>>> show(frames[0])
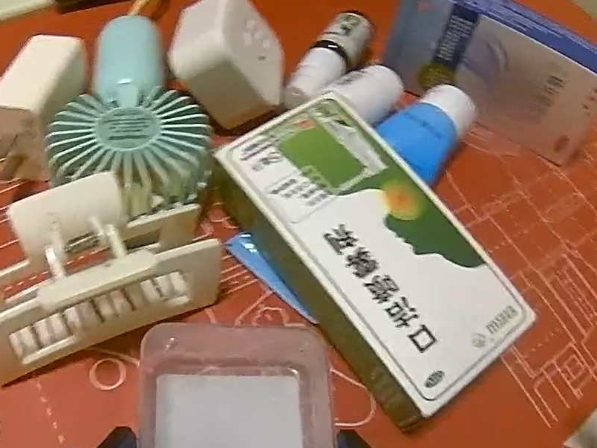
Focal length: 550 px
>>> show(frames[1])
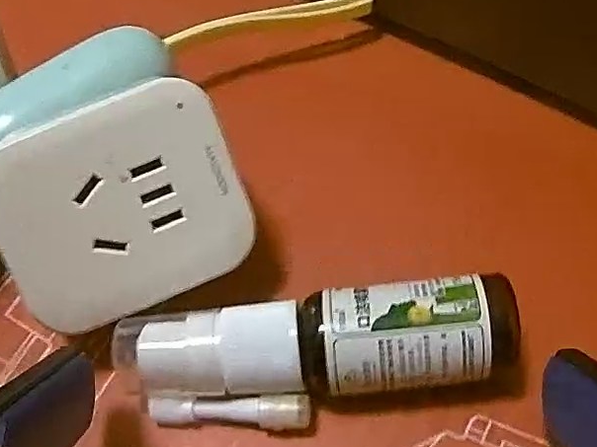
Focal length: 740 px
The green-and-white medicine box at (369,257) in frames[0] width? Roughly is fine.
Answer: around 6 centimetres
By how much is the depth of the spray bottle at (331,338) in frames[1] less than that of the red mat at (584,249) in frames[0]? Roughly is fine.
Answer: 8 centimetres
